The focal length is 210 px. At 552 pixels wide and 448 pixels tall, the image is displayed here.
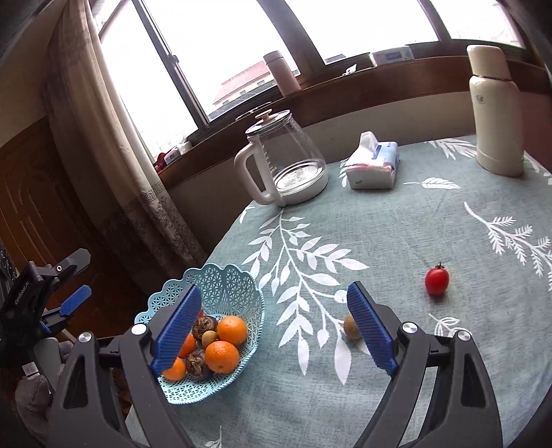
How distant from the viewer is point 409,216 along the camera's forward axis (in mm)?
269

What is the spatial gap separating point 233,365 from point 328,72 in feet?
2.67

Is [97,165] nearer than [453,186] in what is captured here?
No

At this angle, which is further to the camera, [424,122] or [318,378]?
[424,122]

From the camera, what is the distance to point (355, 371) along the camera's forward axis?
158 mm

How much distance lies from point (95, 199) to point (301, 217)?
1.39m

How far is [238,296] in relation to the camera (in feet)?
0.94

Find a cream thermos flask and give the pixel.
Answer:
(497, 114)

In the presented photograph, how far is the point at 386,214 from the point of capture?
299mm

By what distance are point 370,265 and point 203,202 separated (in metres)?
0.87

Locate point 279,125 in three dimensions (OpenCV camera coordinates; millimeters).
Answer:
(11, -203, 391)

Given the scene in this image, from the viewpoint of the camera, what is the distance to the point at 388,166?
33.4 cm

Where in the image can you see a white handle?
[245,174]

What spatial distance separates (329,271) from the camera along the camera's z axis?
0.28 m

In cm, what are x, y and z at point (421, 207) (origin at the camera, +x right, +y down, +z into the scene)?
(22.6, -3.1, 26.8)

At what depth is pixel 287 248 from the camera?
0.35 meters

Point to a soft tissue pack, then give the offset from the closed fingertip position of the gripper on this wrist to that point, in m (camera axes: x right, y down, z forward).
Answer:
[373,167], offset (0.179, -0.146, 0.219)

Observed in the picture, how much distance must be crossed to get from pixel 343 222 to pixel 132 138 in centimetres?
98.5

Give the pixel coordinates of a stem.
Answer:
(439, 265)

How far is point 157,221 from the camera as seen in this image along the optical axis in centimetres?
93.1

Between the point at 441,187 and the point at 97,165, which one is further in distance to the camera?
the point at 97,165
